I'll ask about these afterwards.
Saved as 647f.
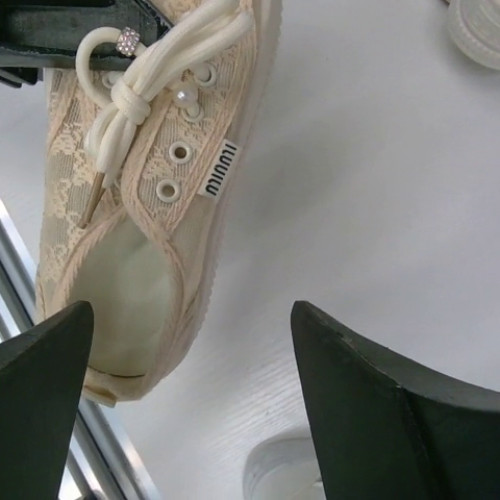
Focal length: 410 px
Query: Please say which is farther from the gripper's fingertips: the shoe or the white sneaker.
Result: the white sneaker
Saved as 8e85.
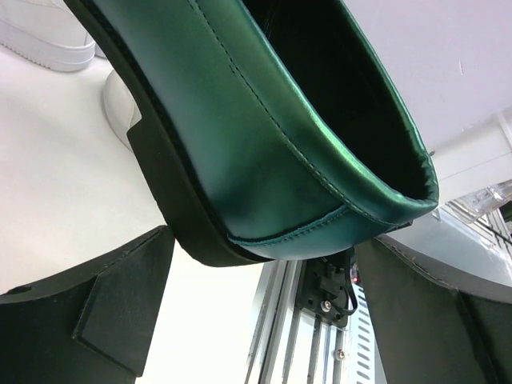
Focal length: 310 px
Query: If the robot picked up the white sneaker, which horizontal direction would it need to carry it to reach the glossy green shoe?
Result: right
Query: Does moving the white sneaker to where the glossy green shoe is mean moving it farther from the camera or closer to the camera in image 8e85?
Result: closer
